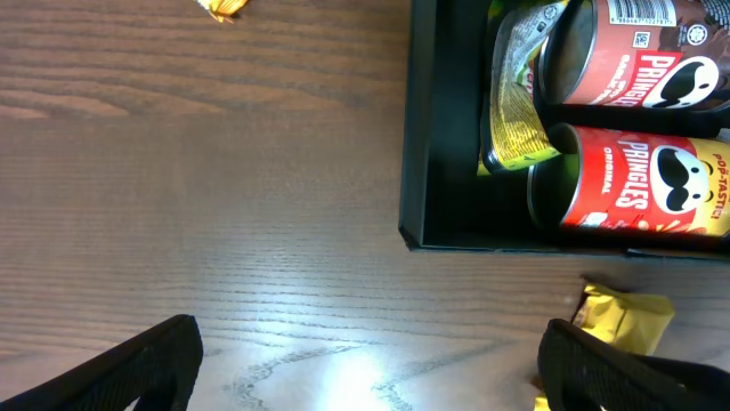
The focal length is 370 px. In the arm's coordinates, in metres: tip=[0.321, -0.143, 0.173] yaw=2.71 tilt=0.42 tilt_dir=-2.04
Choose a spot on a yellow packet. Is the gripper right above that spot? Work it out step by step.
Yellow packet: at (624, 319)
Where the gripper would land: (362, 241)
Error right in the image: about 0.185 m
Error up in the image: about -0.049 m
Image right, in the arm's axes = (cos(yaw), sin(yaw)) = (cos(2.71), sin(2.71)) = (-0.908, 0.418)
Image up, in the arm's axes = (-sin(yaw), cos(yaw)) = (-0.418, -0.908)
Move = error right * image right + error up * image up = 0.185 * (-0.908, 0.418) + (-0.049) * (-0.418, -0.908) = (-0.147, 0.122) m
New position = tip + move = (0.321, -0.143) + (-0.147, 0.122) = (0.174, -0.021) m
Distance to move = sqrt((-0.147)^2 + 0.122^2) = 0.191 m
Lined up (within 0.02 m)? 0.191 >= 0.02, so no
